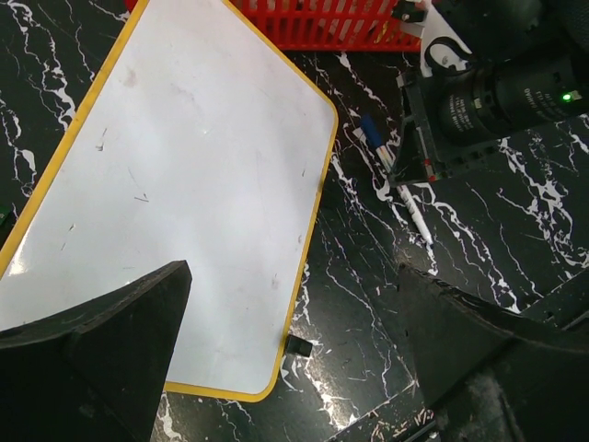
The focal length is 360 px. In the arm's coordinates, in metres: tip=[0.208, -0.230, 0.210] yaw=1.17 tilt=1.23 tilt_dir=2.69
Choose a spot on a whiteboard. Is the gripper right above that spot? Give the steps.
Whiteboard: at (193, 152)
Spot straight below the gripper: (265, 314)
Gap right in the image ≈ -0.062 m
Gap up in the image ≈ 0.107 m
Image right, in the arm's axes = (cos(yaw), sin(yaw)) = (cos(1.17), sin(1.17)) = (0.390, 0.921)
Image up, in the arm's axes = (-sin(yaw), cos(yaw)) = (-0.921, 0.390)
Move = gap right * image right + gap up * image up = -0.062 * (0.390, 0.921) + 0.107 * (-0.921, 0.390) = (-0.123, -0.015) m
New position = tip + move = (0.208, -0.230) + (-0.123, -0.015) = (0.085, -0.245) m
Length of the move = sqrt((-0.123)^2 + (-0.015)^2) = 0.124 m
Lined up (within 0.02 m)? 0.124 >= 0.02, so no
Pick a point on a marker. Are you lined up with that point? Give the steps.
Marker: at (369, 128)
Spot straight below the gripper: (265, 314)
Gap right in the image ≈ 0.111 m
Gap up in the image ≈ 0.212 m
Image right, in the arm's axes = (cos(yaw), sin(yaw)) = (cos(1.17), sin(1.17)) = (0.390, 0.921)
Image up, in the arm's axes = (-sin(yaw), cos(yaw)) = (-0.921, 0.390)
Move = gap right * image right + gap up * image up = 0.111 * (0.390, 0.921) + 0.212 * (-0.921, 0.390) = (-0.152, 0.185) m
New position = tip + move = (0.208, -0.230) + (-0.152, 0.185) = (0.056, -0.045) m
Length of the move = sqrt((-0.152)^2 + 0.185^2) = 0.239 m
Lined up (within 0.02 m)? 0.239 >= 0.02, so no
